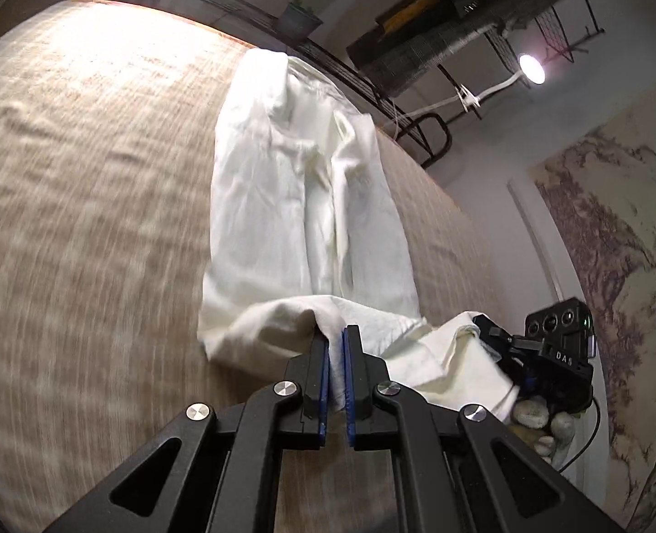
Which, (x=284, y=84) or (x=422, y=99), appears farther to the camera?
(x=422, y=99)

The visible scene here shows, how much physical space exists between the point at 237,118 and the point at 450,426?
29.3 cm

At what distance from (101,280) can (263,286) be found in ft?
0.36

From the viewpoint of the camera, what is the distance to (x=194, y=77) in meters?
0.25

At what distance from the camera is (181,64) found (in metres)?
0.24

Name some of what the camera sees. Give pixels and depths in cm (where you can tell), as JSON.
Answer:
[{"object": "pale ink-style landscape mural", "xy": [625, 266]}, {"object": "bench", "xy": [83, 202]}, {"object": "white cotton garment", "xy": [306, 211], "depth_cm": 24.7}, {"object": "dark wire rack", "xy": [425, 125]}]

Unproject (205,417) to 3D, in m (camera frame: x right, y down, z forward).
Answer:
(-0.036, 0.044, 0.068)

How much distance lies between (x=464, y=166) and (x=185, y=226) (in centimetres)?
157.7

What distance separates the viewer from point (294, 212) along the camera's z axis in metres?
0.24

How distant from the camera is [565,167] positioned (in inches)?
35.04

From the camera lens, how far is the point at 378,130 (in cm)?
54.3

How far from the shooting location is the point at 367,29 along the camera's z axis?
0.98 m

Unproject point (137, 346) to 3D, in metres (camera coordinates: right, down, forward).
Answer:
(-0.108, 0.046, 0.130)

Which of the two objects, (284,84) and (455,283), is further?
(455,283)

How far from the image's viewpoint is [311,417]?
0.248ft

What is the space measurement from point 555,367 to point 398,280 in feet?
0.63

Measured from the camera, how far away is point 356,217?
0.961ft
